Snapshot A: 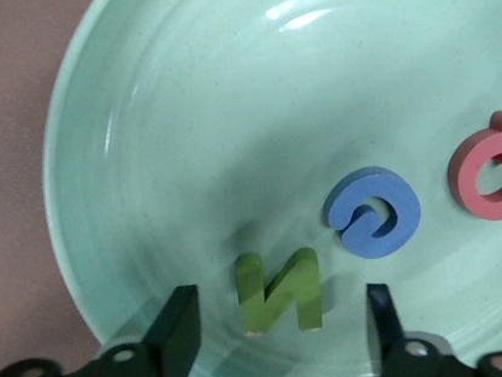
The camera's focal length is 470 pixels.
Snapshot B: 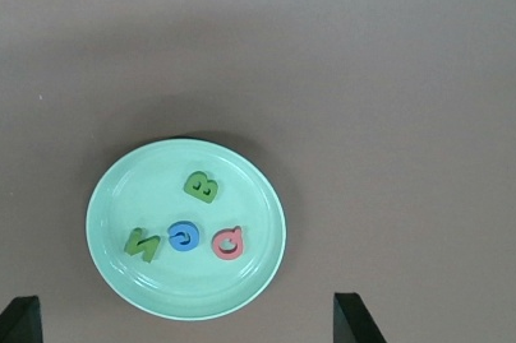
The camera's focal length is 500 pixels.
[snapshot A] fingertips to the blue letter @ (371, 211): Right: 3.1 cm, then up: 3.4 cm, then forward: 0.1 cm
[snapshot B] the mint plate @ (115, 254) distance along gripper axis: 34.0 cm
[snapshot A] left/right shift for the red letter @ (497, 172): Right: 7.8 cm
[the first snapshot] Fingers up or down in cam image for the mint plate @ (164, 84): Up
